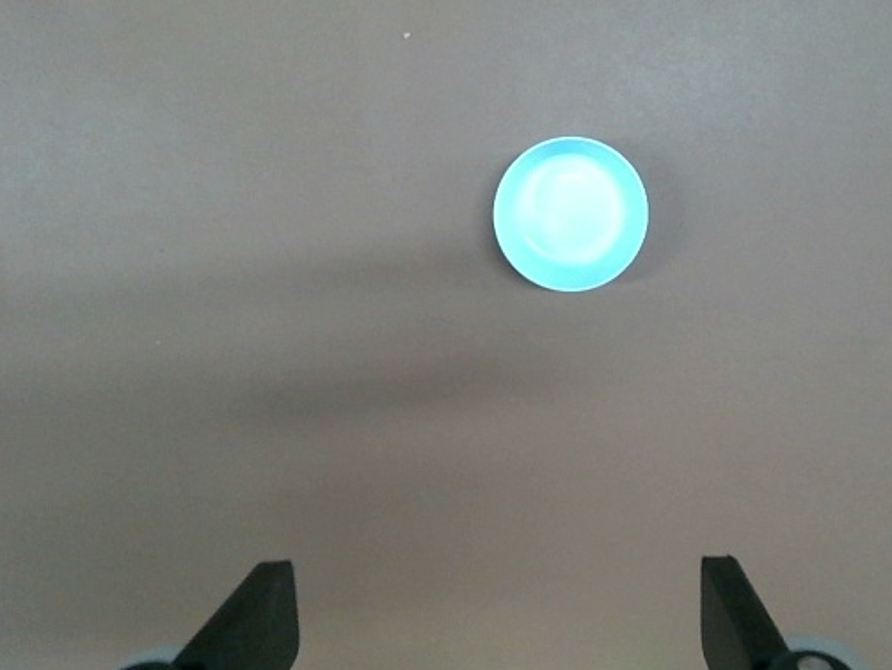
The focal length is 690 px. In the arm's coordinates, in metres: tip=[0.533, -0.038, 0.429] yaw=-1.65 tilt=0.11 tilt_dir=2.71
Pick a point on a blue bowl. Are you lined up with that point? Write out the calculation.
Blue bowl: at (569, 205)
Spot straight below the gripper: (545, 281)
Offset right in the picture: about 0.020 m
Offset up in the picture: about 0.061 m
Picture right, in the arm's axes = (cos(yaw), sin(yaw)) = (cos(-1.65), sin(-1.65)) = (-0.079, -0.997)
Picture up, in the arm's axes = (-sin(yaw), cos(yaw)) = (0.997, -0.079)
Move = offset right * picture right + offset up * picture up = 0.020 * (-0.079, -0.997) + 0.061 * (0.997, -0.079) = (0.059, -0.025) m
Goal = tip + move = (0.533, -0.038) + (0.059, -0.025) = (0.592, -0.063) m
Distance to move = sqrt(0.059^2 + (-0.025)^2) = 0.064 m
Lined up (within 0.02 m)? 0.064 >= 0.02, so no
